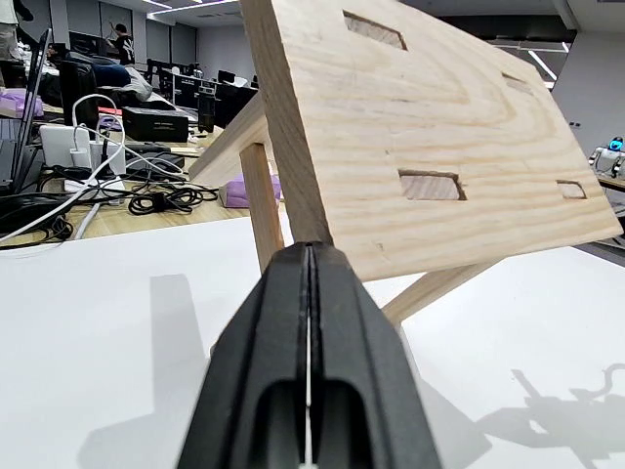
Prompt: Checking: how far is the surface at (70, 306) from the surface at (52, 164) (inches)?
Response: 16.7

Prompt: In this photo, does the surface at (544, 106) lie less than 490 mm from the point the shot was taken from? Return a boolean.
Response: True

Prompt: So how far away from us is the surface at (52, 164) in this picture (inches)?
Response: 22.6

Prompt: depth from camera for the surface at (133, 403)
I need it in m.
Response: 0.234

